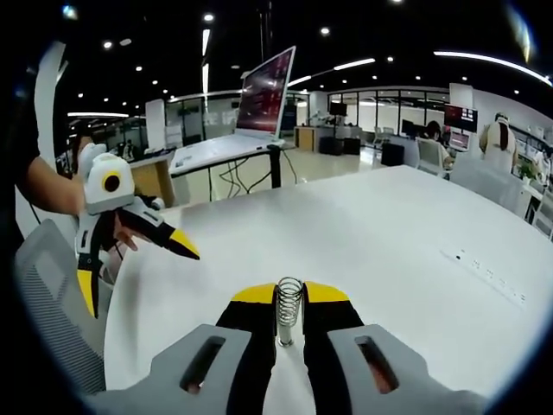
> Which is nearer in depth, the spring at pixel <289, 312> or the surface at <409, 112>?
Pretty sure it's the spring at pixel <289, 312>.
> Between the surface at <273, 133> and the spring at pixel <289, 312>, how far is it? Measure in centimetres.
36.4 cm or so.
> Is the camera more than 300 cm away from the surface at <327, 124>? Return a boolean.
true
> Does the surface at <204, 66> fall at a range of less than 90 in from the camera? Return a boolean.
false
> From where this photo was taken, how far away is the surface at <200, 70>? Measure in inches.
I'd say 138.1 in.
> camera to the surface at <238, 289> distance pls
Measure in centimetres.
Maybe 22.6 cm.
